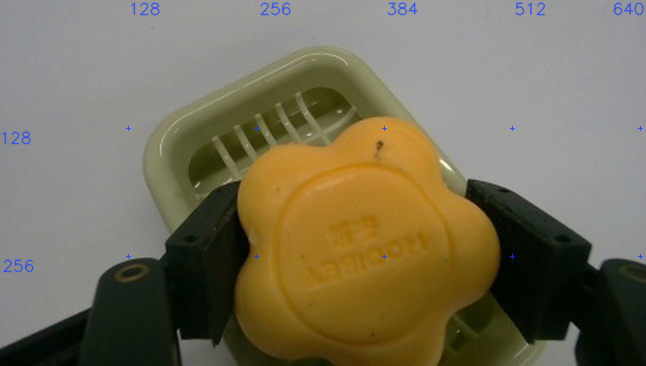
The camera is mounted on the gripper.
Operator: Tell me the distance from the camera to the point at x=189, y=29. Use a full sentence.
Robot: The range from the camera to the point at x=189, y=29 is 16.1 centimetres.
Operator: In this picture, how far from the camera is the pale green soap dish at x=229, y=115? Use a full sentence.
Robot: The range from the camera to the pale green soap dish at x=229, y=115 is 11.7 centimetres.
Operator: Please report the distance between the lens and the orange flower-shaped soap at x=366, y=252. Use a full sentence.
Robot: From the lens, the orange flower-shaped soap at x=366, y=252 is about 6.5 centimetres away.
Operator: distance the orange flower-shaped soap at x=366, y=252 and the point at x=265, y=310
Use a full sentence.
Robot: The segment joining the orange flower-shaped soap at x=366, y=252 and the point at x=265, y=310 has a length of 2.3 centimetres.
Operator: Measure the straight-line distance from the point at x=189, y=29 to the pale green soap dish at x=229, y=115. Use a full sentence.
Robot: Between the point at x=189, y=29 and the pale green soap dish at x=229, y=115, the distance is 7.4 centimetres.
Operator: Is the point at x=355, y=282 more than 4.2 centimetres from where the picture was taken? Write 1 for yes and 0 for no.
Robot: 1
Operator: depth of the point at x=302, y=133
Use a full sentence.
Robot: Looking through the camera, the point at x=302, y=133 is about 13.0 centimetres away.
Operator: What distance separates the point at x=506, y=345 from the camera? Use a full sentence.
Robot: The depth of the point at x=506, y=345 is 8.3 centimetres.
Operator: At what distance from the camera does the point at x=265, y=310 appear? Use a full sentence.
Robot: From the lens, the point at x=265, y=310 is about 6.5 centimetres away.
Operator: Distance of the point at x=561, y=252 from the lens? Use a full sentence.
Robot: The depth of the point at x=561, y=252 is 6.5 centimetres.
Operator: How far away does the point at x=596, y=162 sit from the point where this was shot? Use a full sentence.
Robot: Looking through the camera, the point at x=596, y=162 is about 14.4 centimetres away.
